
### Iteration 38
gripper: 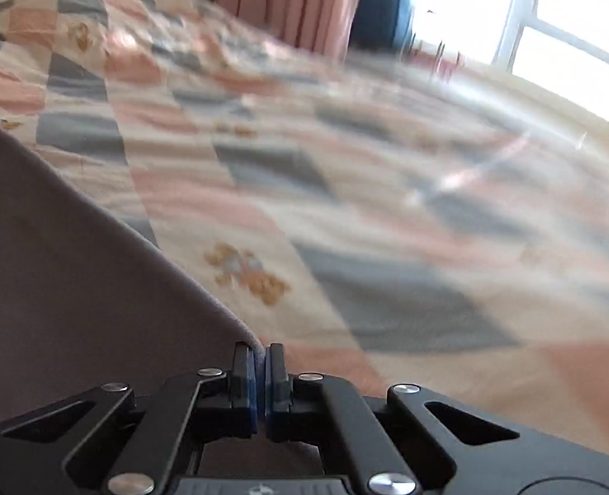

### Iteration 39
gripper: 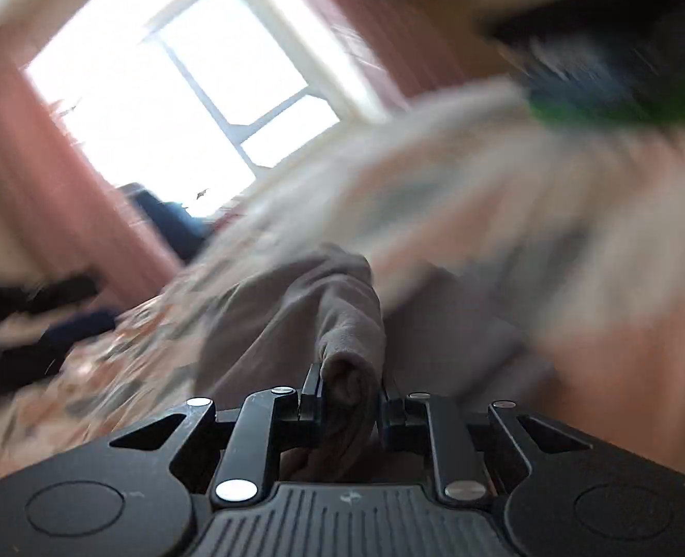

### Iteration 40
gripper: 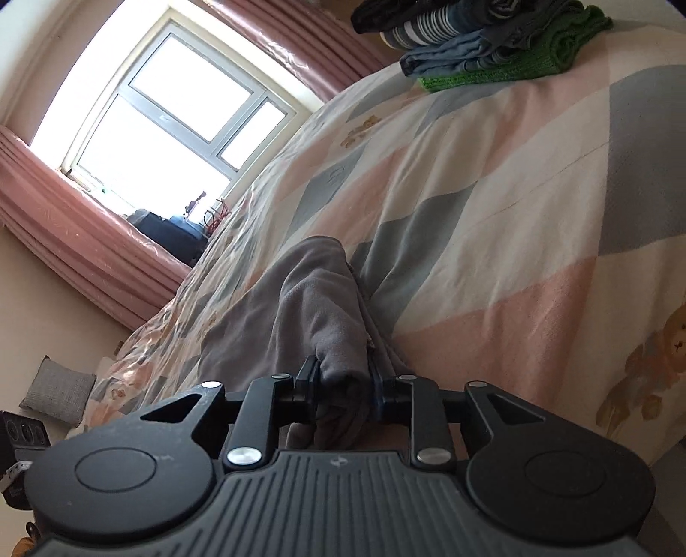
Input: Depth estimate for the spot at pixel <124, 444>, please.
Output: ~52 millimeters
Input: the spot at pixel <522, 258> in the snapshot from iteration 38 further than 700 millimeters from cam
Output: nope
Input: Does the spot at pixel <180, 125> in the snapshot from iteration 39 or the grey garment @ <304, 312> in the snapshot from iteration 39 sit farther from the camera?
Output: the spot at pixel <180, 125> in the snapshot from iteration 39
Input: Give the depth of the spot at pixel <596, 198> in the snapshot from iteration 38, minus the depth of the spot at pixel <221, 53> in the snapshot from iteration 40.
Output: -1298 millimeters
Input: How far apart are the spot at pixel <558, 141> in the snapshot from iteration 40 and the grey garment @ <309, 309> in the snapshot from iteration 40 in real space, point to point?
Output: ~190 millimeters
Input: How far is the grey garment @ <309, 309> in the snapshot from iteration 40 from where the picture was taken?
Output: ~171 millimeters
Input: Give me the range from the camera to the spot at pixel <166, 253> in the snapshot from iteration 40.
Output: ~1993 millimeters
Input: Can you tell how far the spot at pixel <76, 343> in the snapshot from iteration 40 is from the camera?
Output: ~1686 millimeters
